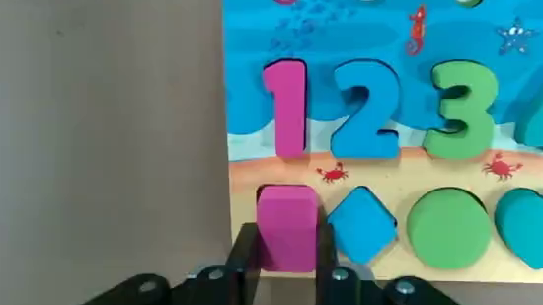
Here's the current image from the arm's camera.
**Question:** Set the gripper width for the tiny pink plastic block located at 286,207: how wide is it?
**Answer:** approximately 2.2 cm

